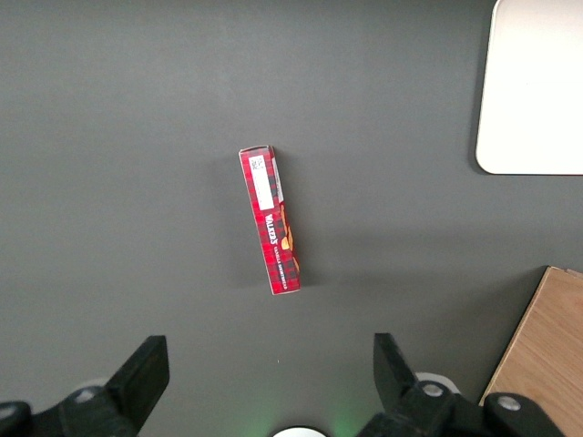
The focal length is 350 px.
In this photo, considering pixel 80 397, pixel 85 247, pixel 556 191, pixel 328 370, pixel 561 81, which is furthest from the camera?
pixel 328 370

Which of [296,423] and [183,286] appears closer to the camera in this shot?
[183,286]

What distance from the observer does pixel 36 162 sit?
58.4 cm

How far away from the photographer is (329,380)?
26.22 inches

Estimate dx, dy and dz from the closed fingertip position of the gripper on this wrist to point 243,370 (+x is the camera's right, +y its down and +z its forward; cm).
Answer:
(-8.3, 22.8, 50.4)

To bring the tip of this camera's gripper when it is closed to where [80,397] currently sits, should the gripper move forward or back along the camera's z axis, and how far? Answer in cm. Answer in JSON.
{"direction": "back", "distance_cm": 6.2}

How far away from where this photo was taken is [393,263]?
1.993 feet

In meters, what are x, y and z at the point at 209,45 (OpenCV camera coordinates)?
(-0.128, -0.271, 0.533)

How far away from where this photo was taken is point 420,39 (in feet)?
1.716

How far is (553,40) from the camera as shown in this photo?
0.516m

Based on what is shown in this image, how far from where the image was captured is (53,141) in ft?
1.887

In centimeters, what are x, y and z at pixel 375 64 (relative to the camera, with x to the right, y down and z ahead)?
(12.4, -24.1, 53.3)

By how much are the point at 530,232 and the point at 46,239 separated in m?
0.830

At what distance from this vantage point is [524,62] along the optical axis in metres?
0.524

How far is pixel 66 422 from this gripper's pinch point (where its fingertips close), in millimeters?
85

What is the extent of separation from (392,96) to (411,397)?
520 millimetres

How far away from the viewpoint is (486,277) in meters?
0.608

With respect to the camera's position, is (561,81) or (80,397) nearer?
(80,397)

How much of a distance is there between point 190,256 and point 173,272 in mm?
45

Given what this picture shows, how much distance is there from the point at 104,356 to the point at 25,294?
181 mm

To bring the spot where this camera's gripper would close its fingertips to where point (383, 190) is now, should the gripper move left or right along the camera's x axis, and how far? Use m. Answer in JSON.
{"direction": "right", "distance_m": 0.158}

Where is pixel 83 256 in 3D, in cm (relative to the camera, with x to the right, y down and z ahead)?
(-37.3, 5.8, 62.2)

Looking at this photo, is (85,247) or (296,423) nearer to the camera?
(85,247)

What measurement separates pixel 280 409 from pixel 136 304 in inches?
13.40

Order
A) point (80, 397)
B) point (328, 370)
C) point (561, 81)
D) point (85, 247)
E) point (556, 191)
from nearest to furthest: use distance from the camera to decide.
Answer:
point (80, 397) < point (561, 81) < point (556, 191) < point (85, 247) < point (328, 370)

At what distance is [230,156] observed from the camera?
0.573 metres

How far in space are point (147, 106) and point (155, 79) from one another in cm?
4.3
